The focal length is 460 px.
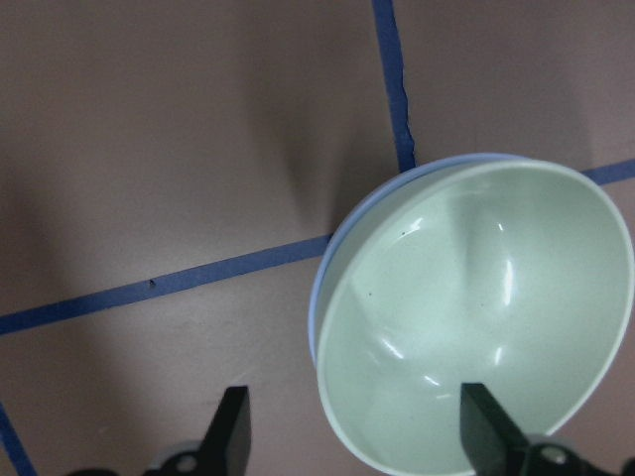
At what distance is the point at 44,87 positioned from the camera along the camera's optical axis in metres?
0.20

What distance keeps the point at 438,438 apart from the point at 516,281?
0.279 feet

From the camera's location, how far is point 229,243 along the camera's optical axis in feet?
0.74

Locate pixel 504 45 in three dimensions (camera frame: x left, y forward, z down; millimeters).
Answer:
(-86, 214, -90)

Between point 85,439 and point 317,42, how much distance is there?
0.24 metres

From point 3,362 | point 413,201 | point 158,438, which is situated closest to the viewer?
point 413,201

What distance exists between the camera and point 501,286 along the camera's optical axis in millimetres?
233

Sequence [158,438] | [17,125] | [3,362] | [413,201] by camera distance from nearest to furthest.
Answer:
[413,201]
[17,125]
[3,362]
[158,438]

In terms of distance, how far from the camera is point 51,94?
0.20m

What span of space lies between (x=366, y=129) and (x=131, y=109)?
10.7 centimetres

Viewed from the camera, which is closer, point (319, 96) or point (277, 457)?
point (319, 96)

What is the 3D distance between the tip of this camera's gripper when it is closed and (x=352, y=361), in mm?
50

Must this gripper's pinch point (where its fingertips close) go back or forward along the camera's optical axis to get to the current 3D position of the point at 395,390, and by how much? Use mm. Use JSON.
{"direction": "forward", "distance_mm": 62}

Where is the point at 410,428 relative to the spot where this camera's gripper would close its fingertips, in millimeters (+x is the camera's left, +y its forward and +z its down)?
(-29, 46, 28)

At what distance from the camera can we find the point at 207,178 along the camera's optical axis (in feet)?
0.71

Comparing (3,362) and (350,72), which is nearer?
(350,72)

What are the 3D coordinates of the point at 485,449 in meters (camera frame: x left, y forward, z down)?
(-0.046, 0.127, 0.059)

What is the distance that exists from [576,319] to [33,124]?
10.20 inches

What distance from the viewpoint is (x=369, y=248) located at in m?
0.15

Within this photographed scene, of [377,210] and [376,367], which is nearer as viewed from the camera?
[377,210]

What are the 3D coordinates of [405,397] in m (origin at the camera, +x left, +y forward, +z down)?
(-0.041, 0.220, 0.076)

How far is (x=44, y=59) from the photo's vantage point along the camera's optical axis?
0.20m

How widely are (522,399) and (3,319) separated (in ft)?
0.83

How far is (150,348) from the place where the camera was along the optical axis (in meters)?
0.24

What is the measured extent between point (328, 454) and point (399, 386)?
77 mm

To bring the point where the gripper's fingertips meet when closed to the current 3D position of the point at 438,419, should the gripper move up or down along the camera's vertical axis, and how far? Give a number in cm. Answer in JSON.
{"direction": "down", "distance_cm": 2.7}

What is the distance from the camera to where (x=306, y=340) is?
24.6 centimetres
